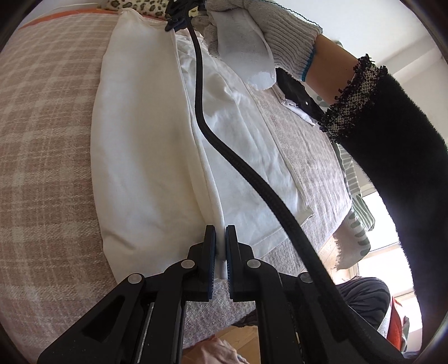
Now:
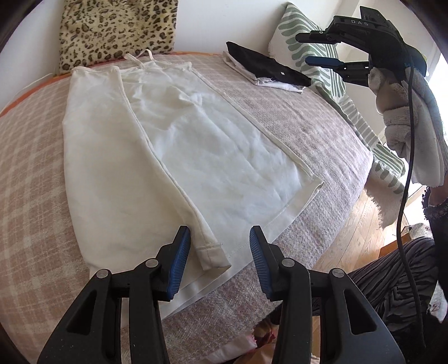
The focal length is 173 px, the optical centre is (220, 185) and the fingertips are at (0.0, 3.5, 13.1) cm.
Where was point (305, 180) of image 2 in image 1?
[301, 207]
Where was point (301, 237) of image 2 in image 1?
[287, 253]
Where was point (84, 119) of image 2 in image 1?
[128, 66]
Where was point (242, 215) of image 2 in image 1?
[255, 221]
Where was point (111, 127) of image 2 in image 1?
[156, 87]
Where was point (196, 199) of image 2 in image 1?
[223, 195]
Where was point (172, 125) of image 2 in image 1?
[216, 114]
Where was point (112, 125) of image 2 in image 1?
[157, 85]
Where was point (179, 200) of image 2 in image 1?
[212, 191]
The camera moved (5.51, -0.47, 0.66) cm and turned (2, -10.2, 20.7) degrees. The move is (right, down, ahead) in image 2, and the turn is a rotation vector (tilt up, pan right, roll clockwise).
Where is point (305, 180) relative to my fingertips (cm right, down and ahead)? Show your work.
In image 1: (301, 207)
Lens distortion: small
Without the rotation = (301, 207) rotated by (-2, 10.2, -20.7) degrees = (346, 176)
Disparity in x = 346 - 305 = 41 px
Pixels from centre = 346 - 220 = 126 px
Depth = (focal length · move right - pixels from centre · move ahead) / disparity = (173 · 5.51 - 126 · 0.66) / 41 = (953.23 - 83.16) / 41 = 870.07 / 41 = 21.2 cm
Right of the camera ≈ 11.3 cm
Down from the camera ≈ -0.7 cm
From the fingertips = (right, down, depth) - fingertips = (11.3, -0.7, 21.2) - (0.0, 3.5, 13.1) = (11.3, -4.2, 8.1) cm
If I closed now, would that point be between the fingertips? no
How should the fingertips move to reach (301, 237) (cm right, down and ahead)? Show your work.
In image 1: (287, 253)
Lens distortion: too large to triangulate
Estimated depth ≈ 16.3 cm
Right of the camera ≈ 8.5 cm
Down from the camera ≈ 5.5 cm
From the fingertips = (right, down, depth) - fingertips = (8.5, 5.5, 16.3) - (0.0, 3.5, 13.1) = (8.5, 2.0, 3.2) cm
If I closed now, would that point be between the fingertips? no
